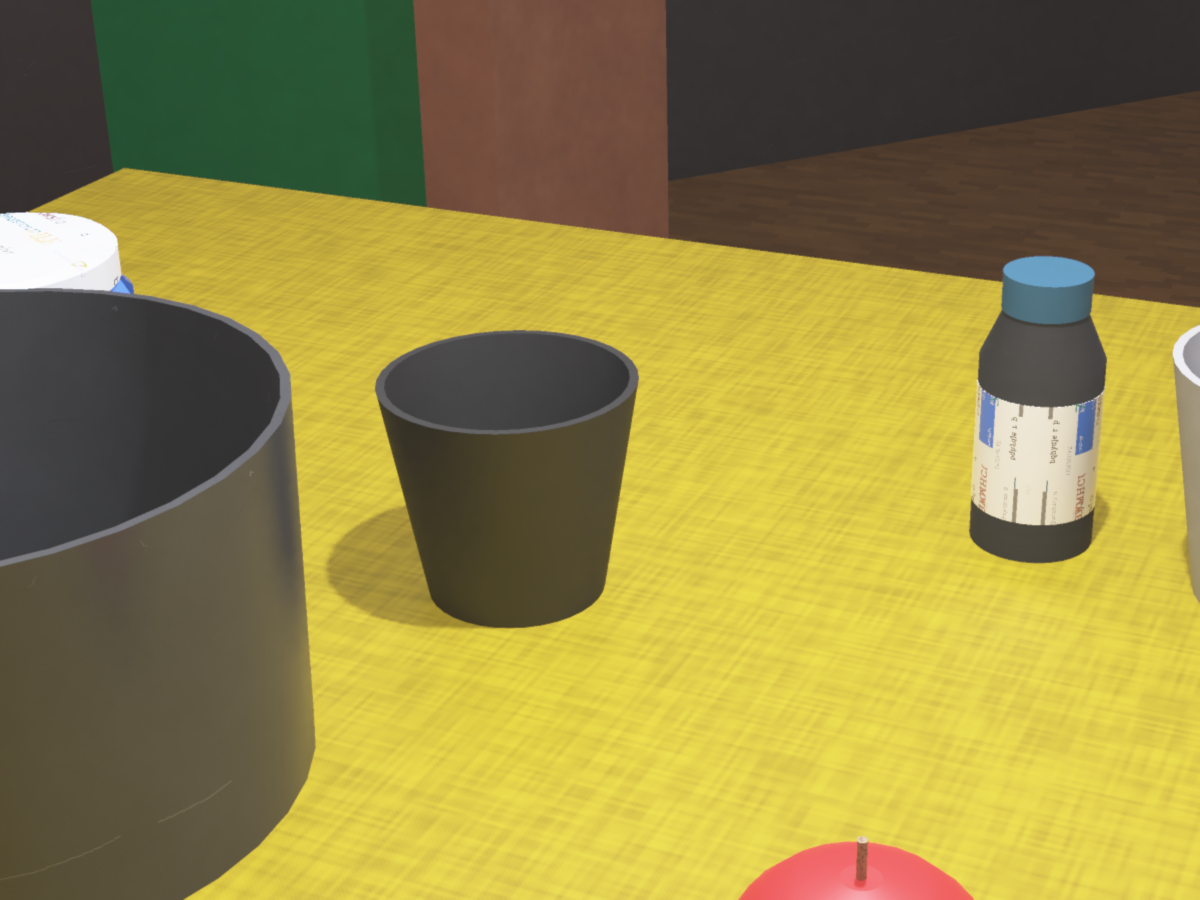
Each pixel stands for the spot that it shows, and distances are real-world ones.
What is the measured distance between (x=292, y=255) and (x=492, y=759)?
468 millimetres

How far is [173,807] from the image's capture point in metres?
0.538

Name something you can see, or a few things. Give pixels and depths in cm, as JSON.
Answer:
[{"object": "cup", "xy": [516, 489], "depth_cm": 64.6}]

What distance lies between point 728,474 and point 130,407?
0.235 metres

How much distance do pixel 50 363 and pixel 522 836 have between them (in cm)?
22.5

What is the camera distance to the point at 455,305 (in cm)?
95.0

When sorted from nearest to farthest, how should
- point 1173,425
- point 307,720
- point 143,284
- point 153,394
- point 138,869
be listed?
1. point 138,869
2. point 307,720
3. point 153,394
4. point 1173,425
5. point 143,284

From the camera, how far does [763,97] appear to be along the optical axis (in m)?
3.708

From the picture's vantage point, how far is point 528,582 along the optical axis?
0.668m

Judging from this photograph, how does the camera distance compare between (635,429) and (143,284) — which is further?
(143,284)

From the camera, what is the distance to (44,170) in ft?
10.508

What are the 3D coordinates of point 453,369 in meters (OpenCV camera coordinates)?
(-0.051, -0.028, 0.707)

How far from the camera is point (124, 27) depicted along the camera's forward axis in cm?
312.7

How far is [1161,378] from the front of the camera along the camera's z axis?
0.851 metres

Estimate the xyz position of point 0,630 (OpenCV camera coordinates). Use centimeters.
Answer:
(-14.3, 4.3, 48.8)

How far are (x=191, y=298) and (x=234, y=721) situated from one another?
0.453 metres

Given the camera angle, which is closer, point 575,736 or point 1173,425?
point 575,736

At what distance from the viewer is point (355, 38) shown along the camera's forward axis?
9.695 ft
